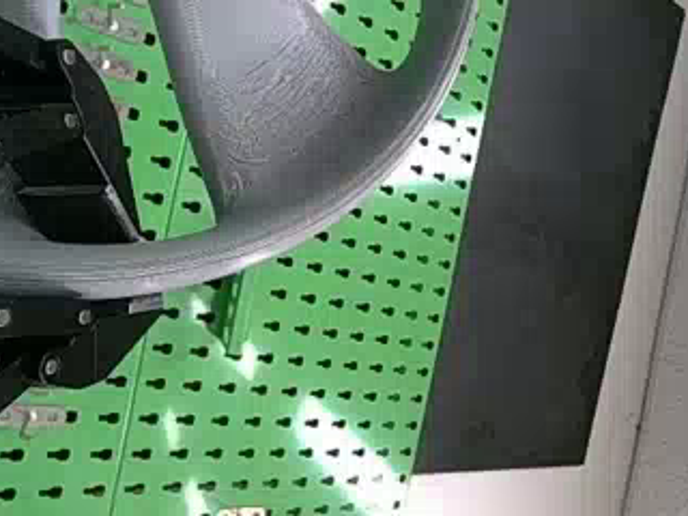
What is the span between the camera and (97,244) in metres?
0.133

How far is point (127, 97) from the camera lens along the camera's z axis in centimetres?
59.5

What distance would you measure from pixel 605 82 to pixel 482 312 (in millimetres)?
622

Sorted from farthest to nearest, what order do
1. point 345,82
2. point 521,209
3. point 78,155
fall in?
point 521,209 > point 345,82 > point 78,155

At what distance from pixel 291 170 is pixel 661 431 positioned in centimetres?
150.4

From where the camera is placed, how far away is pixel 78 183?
121mm

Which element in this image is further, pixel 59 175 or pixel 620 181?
pixel 620 181

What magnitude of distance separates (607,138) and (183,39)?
46.95 inches

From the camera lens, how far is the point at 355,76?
0.176 meters

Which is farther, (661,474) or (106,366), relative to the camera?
(661,474)

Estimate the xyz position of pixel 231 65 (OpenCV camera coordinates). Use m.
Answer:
(-0.036, -0.061, 0.149)

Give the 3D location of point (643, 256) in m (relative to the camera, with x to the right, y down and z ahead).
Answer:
(0.823, -0.003, 1.254)

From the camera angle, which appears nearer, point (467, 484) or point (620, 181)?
point (467, 484)

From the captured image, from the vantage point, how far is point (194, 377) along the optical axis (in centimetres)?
65.8

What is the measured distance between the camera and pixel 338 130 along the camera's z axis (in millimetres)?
166

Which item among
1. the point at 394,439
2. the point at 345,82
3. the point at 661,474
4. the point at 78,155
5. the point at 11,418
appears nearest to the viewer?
the point at 78,155

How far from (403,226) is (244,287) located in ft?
1.051

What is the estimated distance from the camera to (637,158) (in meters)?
1.154

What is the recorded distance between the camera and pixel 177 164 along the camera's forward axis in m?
0.627

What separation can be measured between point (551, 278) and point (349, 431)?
1.975 feet

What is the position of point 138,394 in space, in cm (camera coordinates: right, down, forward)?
(-27.8, 18.5, 62.8)

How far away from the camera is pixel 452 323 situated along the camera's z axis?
0.949 meters

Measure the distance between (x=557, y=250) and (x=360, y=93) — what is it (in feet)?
3.331
